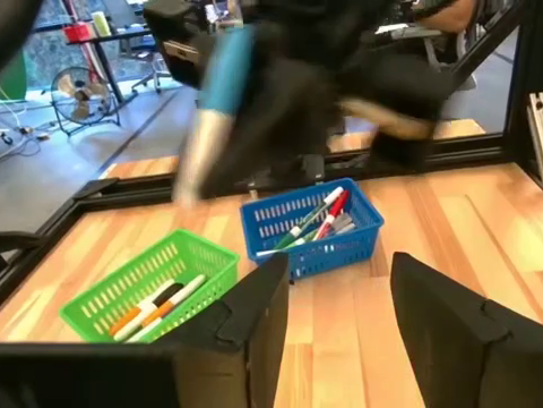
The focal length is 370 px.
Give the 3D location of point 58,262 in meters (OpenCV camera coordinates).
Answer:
(-0.304, 0.084, 0.556)

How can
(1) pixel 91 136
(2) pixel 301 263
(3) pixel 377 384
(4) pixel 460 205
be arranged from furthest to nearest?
(1) pixel 91 136, (4) pixel 460 205, (2) pixel 301 263, (3) pixel 377 384

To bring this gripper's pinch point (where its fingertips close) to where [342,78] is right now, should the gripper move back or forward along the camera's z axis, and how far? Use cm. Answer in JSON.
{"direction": "forward", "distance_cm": 7.0}

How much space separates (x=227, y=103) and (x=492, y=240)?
0.374 meters

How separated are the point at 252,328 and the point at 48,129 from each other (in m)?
4.727

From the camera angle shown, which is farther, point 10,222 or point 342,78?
point 10,222

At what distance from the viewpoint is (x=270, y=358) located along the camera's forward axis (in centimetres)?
8.0

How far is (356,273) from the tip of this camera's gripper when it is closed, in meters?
0.318

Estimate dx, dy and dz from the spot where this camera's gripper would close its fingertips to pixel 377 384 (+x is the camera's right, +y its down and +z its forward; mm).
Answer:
(68, 133, 192)

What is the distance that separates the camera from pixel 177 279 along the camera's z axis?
45.7cm

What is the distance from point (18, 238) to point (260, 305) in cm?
60.8

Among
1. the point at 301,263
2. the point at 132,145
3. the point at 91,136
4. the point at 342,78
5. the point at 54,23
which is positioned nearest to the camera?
the point at 342,78

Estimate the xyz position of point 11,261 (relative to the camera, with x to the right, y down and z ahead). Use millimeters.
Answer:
(-369, 82, 560)

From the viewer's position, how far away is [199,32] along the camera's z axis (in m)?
0.218

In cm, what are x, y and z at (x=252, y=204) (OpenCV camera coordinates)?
(-2.3, 0.1, 48.2)

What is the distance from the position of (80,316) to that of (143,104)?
4.263 m

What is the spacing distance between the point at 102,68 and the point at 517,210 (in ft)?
14.949

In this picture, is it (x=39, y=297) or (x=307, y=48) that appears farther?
(x=39, y=297)

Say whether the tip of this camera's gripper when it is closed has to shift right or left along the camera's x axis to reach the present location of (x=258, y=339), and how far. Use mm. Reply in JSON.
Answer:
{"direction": "left", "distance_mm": 24}

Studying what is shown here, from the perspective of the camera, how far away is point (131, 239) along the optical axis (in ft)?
1.858

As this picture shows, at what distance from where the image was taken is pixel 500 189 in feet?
1.581

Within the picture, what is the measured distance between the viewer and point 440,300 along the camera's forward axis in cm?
7.2

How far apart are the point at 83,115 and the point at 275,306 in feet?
14.513

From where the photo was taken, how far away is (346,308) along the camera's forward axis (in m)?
0.374

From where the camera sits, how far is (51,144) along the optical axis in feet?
12.297

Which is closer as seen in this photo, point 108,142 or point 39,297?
point 39,297

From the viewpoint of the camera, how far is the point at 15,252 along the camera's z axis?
1.896ft
